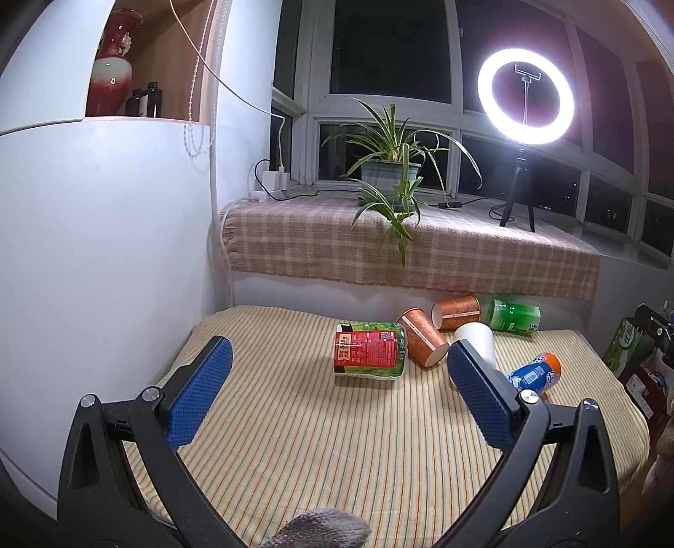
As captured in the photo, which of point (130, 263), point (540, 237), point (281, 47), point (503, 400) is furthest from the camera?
point (281, 47)

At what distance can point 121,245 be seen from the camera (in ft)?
0.92

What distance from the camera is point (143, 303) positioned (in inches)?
13.16

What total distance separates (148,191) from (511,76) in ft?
2.66

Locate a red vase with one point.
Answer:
(112, 71)

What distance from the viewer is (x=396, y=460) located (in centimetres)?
22.8

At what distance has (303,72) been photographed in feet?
3.13

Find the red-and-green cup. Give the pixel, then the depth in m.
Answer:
[368, 352], 0.321 m

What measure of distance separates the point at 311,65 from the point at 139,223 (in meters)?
1.11

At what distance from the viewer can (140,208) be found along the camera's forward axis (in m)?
0.31

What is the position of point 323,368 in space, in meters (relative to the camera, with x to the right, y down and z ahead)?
(-0.021, 0.155, 0.374)

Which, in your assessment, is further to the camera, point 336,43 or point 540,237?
point 336,43

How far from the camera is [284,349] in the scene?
0.41 m

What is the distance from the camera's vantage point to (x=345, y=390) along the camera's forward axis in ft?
1.10

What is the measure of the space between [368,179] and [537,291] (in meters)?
0.48

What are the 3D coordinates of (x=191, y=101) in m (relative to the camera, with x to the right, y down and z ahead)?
(-0.313, -0.353, 0.406)

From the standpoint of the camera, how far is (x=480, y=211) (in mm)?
708

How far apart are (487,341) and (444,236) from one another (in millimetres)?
214

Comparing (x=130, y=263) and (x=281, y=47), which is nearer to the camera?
(x=130, y=263)
